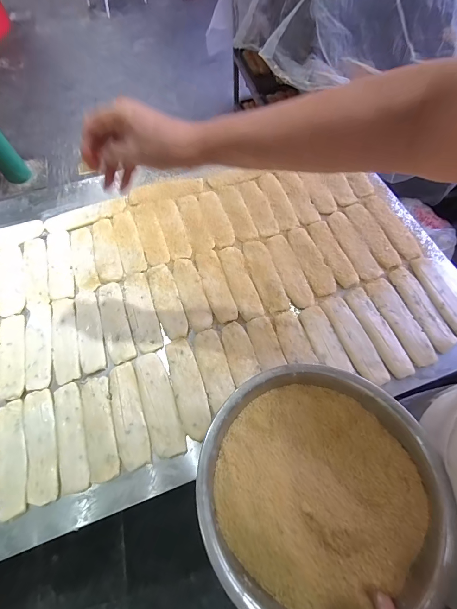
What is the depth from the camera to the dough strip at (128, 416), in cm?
53.8
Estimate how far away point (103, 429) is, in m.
0.522
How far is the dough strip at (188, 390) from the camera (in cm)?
55.3
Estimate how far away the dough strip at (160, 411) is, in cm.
53.9
